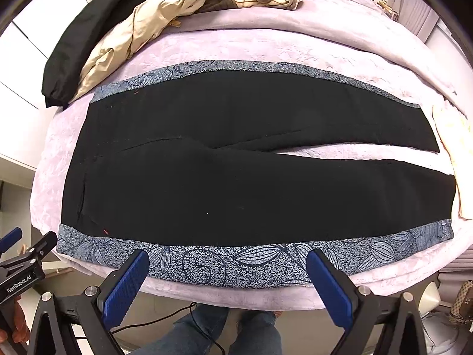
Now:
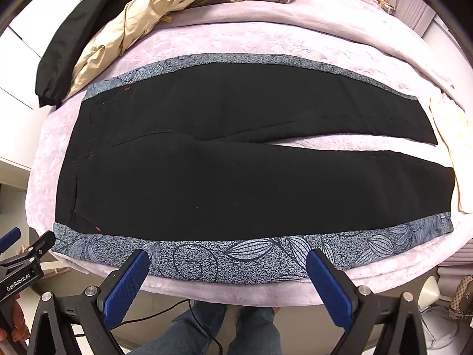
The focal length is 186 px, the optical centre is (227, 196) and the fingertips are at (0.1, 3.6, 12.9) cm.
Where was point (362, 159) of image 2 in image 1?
[366, 167]
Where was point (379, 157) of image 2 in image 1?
[383, 165]
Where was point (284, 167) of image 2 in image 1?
[291, 176]
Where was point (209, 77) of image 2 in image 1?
[218, 84]
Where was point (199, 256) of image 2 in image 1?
[208, 261]
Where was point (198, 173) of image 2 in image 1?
[208, 180]
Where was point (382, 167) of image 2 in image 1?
[385, 174]
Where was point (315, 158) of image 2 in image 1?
[321, 167]
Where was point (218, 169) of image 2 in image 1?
[228, 176]
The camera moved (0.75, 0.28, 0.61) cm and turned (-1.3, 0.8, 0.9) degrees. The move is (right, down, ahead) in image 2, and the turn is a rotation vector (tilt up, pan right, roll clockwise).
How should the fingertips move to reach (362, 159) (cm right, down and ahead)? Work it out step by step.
In image 1: (366, 167)
Lens distortion: too large to triangulate
Depth ≈ 17.5 cm
Right of the camera ≈ 16.2 cm
Down from the camera ≈ -4.5 cm
Offset = (right, down, depth) − fingertips = (16.2, -4.5, 17.5) − (0.1, 3.6, 12.9) = (16.1, -8.1, 4.6) cm
Between the fingers? no
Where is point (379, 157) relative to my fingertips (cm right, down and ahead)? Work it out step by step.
In image 1: (383, 165)
Lens distortion: too large to triangulate
Depth ≈ 17.7 cm
Right of the camera ≈ 19.8 cm
Down from the camera ≈ -5.1 cm
Offset = (right, down, depth) − fingertips = (19.8, -5.1, 17.7) − (0.1, 3.6, 12.9) = (19.7, -8.7, 4.8) cm
Between the fingers? no
